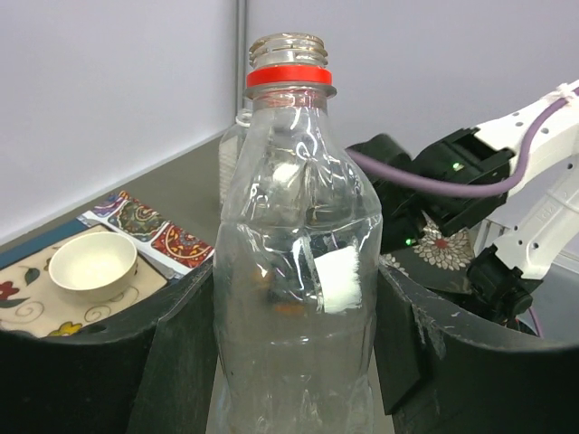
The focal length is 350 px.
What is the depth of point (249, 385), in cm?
11.2
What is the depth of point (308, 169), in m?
0.106
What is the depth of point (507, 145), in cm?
31.7
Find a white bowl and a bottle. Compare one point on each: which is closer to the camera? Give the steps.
White bowl: at (93, 266), depth ≈ 55.1 cm
Bottle: at (300, 234), depth ≈ 10.3 cm
Comparison: 10.3 < 55.1
Answer: bottle
